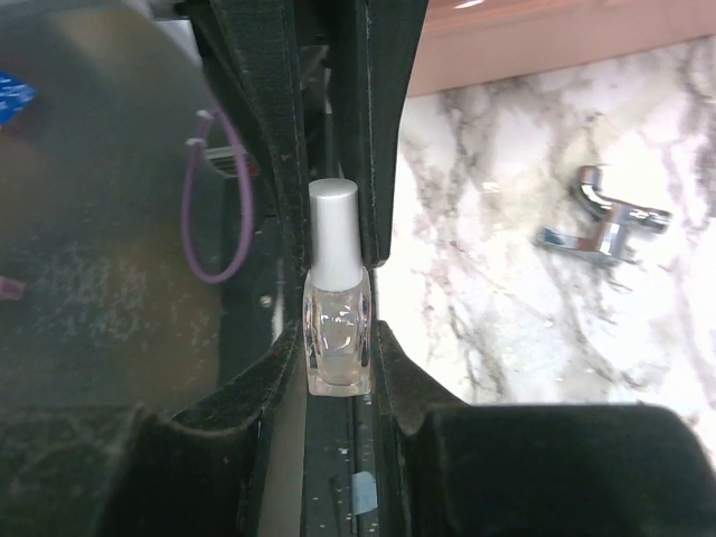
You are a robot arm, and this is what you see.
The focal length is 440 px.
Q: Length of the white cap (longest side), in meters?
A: 0.032 meters
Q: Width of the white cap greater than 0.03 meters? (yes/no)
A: no
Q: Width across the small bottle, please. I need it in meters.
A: 0.020 meters
